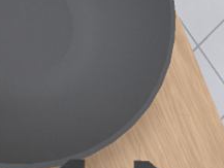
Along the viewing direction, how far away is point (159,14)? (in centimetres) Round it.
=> 18 centimetres.
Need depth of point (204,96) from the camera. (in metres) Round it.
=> 0.24 metres.
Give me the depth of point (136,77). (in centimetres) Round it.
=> 18 centimetres.
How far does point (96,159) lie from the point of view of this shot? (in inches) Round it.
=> 8 inches.
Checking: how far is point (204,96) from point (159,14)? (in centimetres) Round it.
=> 9 centimetres.
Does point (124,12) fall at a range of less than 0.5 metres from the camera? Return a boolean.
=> True
